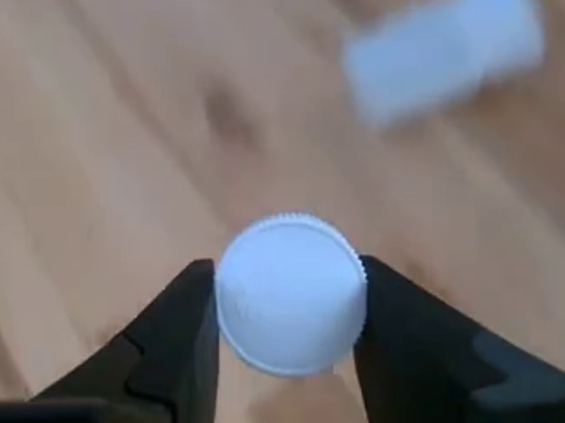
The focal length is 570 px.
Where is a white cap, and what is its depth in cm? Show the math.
Pixel: (292, 293)
Edge pixels: (291, 213), (291, 376)
Apparent size = 376 - 213 = 163 px
Physical size: about 2.7 cm
Depth = focal length * physical size / apparent size = 570 * 2.7 / 163 = 9.4 cm
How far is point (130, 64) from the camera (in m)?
0.271
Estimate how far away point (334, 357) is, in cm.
9.3
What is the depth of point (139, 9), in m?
0.274
